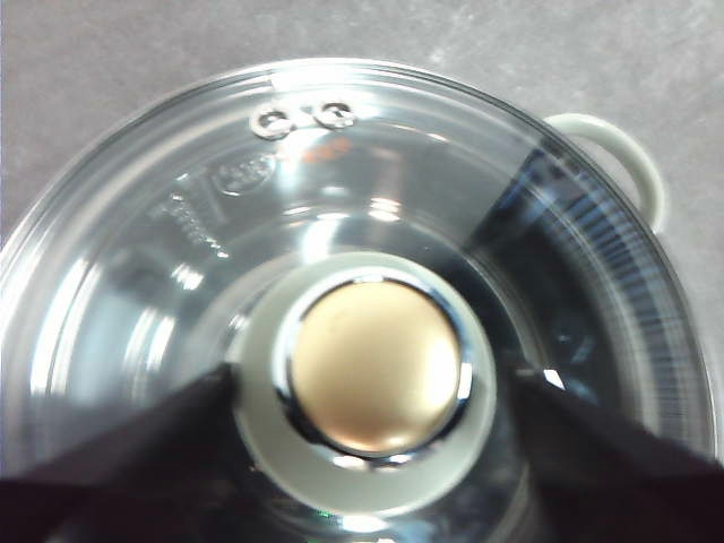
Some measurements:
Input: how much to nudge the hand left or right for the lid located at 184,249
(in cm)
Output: 7.4 cm to the left or so.
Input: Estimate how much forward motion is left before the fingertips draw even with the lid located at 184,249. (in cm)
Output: 8.0 cm along the approach axis.
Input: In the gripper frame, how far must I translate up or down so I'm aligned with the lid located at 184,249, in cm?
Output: About 0.9 cm up.
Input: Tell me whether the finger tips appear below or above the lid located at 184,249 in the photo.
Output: In the photo, the finger tips are below the lid located at 184,249.
